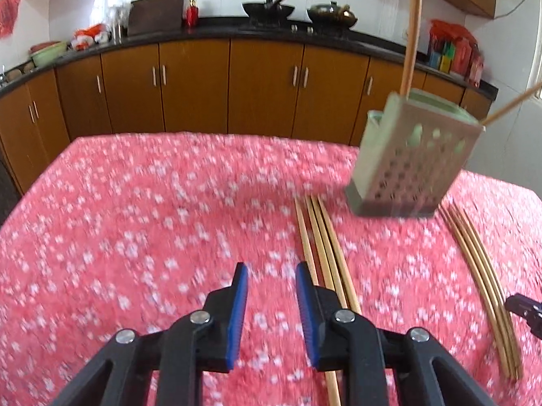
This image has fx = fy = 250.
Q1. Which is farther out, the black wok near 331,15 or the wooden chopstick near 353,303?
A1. The black wok.

